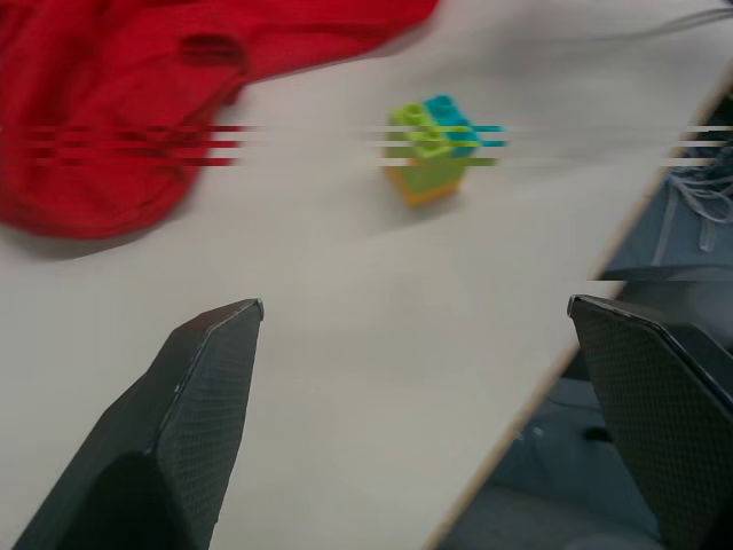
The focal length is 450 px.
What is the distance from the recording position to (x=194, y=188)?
0.660 ft

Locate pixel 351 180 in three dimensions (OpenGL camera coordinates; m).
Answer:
(-0.006, 0.042, -0.205)

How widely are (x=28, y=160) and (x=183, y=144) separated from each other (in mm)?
62

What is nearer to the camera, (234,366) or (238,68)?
(234,366)

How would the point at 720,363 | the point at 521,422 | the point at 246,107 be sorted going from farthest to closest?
the point at 246,107, the point at 521,422, the point at 720,363

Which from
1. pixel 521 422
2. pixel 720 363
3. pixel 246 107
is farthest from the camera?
pixel 246 107

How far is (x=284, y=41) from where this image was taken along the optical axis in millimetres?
241

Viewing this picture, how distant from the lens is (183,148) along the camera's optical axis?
20.5 cm

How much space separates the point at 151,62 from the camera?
220 millimetres

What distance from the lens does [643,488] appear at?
74mm

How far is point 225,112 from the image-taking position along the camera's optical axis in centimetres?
22.0

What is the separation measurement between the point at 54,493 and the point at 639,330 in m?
0.089

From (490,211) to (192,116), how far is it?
0.144 m

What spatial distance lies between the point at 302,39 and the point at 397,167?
0.102m

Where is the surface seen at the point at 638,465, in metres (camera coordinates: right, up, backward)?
(0.047, -0.033, -0.076)

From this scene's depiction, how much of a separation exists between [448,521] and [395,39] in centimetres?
23.9

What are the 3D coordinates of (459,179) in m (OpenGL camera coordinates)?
(0.043, 0.043, -0.204)

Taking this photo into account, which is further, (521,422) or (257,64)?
(257,64)

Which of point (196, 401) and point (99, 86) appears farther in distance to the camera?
point (99, 86)

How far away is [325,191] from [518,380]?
113 mm

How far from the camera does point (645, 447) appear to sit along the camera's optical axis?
74 mm

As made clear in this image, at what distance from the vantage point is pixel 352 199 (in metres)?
0.201

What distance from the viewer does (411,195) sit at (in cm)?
19.9
